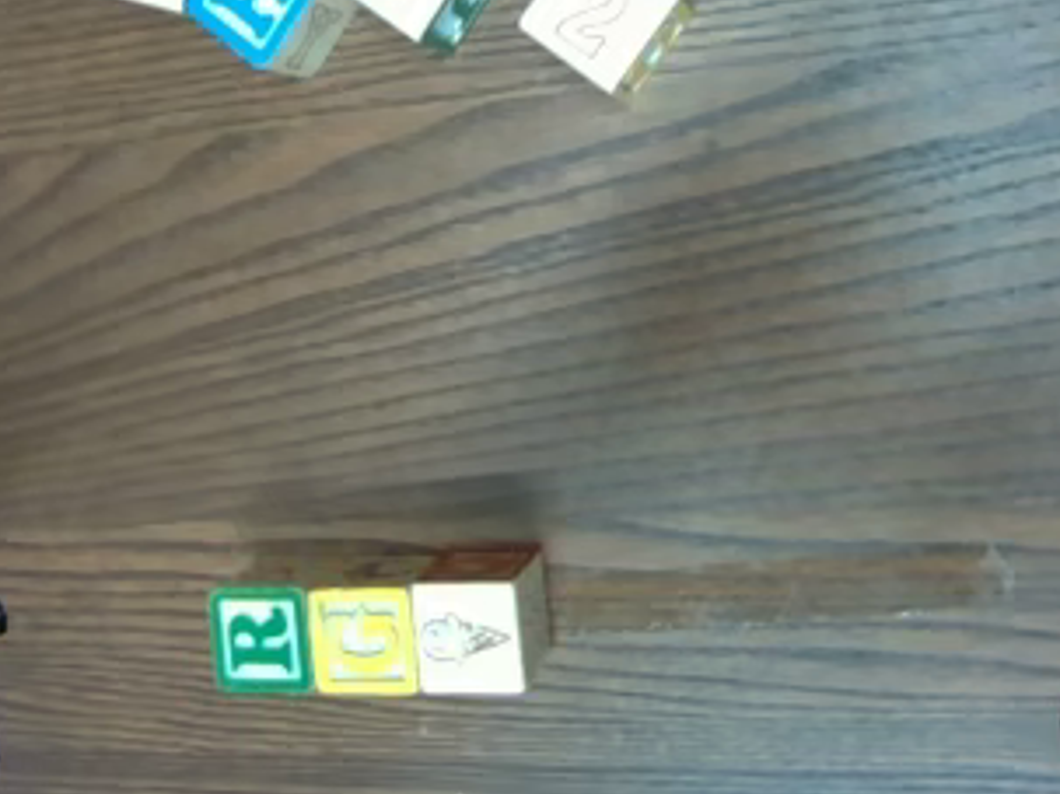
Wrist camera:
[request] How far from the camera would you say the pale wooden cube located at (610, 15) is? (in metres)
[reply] That's 0.283m.
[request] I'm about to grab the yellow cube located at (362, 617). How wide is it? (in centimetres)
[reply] Close to 2.8cm.
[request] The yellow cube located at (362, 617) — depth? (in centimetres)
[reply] Depth: 30.9cm.
